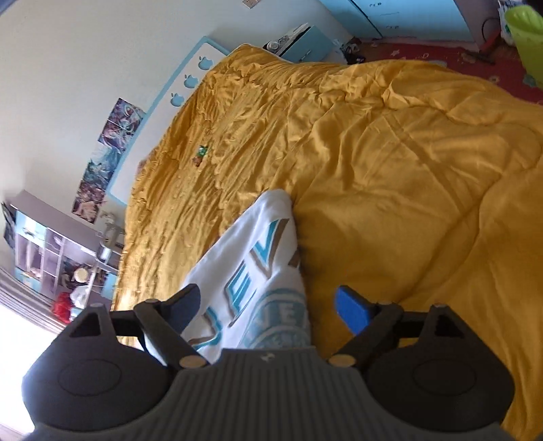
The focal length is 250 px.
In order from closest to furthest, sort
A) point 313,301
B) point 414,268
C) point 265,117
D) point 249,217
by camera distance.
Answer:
point 414,268, point 313,301, point 249,217, point 265,117

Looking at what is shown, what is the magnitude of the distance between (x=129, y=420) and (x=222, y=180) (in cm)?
66.5

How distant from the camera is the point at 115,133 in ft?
5.56

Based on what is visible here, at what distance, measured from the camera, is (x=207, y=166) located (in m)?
0.90

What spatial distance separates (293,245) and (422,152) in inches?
6.33

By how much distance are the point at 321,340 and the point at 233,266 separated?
179 mm

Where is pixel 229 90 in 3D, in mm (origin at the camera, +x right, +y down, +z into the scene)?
(-226, -780, 1276)

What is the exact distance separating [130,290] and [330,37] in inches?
89.12

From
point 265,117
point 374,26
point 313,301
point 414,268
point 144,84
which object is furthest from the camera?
point 144,84

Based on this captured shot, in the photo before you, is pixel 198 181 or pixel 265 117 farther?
pixel 198 181

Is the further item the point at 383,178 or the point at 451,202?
the point at 383,178

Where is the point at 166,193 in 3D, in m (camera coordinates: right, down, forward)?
(-0.641, -0.216, 1.482)

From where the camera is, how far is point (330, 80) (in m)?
0.46

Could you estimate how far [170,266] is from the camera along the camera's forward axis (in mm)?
667

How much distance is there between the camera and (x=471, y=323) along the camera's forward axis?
106 millimetres

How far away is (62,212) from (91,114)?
3.518 feet

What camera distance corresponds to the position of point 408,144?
8.99 inches

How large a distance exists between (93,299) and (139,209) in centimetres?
130.8

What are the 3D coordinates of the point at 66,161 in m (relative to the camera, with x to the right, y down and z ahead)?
(-1.824, -0.598, 1.675)

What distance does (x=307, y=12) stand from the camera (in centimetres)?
142.8

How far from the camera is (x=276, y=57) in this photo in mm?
1224

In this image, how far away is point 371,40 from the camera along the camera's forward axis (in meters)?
1.46

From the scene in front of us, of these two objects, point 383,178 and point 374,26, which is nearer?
point 383,178
